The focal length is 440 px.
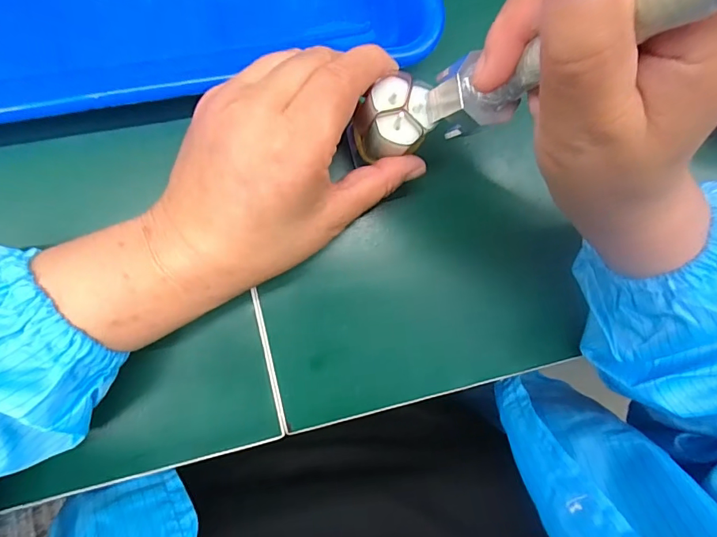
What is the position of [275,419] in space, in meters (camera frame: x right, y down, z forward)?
(-0.049, 0.088, 0.257)

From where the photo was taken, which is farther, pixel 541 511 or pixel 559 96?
pixel 541 511

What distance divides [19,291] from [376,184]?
0.533ft

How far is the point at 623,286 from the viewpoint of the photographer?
223mm

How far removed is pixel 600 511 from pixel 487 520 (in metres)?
0.049

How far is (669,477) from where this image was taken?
8.26 inches

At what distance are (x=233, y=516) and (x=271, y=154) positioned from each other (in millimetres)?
166

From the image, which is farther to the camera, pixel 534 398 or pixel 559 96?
pixel 534 398

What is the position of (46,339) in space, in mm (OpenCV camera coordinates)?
(-130, 30, 183)

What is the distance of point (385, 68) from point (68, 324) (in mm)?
177

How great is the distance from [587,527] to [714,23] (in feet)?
0.549

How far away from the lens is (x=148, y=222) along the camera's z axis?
0.204 m

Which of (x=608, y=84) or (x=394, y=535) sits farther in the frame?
(x=394, y=535)

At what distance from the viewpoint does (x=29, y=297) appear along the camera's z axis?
0.603 ft

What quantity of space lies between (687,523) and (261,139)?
0.234 metres

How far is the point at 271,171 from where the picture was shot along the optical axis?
0.169 m

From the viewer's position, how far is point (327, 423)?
0.863 ft

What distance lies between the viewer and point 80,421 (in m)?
0.197

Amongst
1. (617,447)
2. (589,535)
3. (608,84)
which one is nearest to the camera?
(608,84)

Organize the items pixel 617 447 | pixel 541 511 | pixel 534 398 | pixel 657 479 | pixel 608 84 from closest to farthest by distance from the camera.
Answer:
pixel 608 84, pixel 541 511, pixel 657 479, pixel 617 447, pixel 534 398

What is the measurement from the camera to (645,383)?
0.230 m

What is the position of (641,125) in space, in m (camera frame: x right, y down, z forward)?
(0.088, -0.044, 0.136)

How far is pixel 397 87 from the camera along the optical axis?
207mm
